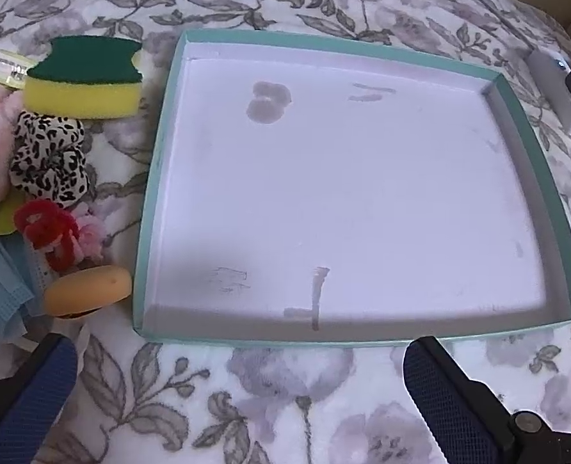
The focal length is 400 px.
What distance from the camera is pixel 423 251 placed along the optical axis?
25.1 cm

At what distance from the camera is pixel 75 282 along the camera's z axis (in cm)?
17.4

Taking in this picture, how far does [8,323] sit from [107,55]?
189mm

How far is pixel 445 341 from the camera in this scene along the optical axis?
222 millimetres

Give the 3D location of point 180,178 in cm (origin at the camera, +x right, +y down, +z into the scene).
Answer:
(-6.8, -3.5, 24.9)

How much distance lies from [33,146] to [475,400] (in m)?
0.240

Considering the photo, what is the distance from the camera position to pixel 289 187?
25.7 cm

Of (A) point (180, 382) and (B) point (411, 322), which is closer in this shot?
(A) point (180, 382)

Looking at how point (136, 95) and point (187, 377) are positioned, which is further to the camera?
point (136, 95)

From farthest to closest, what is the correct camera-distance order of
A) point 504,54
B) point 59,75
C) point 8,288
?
point 504,54 → point 59,75 → point 8,288

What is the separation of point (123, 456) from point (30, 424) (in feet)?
0.429

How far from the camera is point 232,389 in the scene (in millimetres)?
199

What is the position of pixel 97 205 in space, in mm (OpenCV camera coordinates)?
(-121, -17, 234)

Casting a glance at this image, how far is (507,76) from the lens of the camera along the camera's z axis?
36.6 cm

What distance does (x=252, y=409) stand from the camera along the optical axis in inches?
7.71

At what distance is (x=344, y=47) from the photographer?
0.997ft

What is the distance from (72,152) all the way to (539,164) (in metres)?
0.345
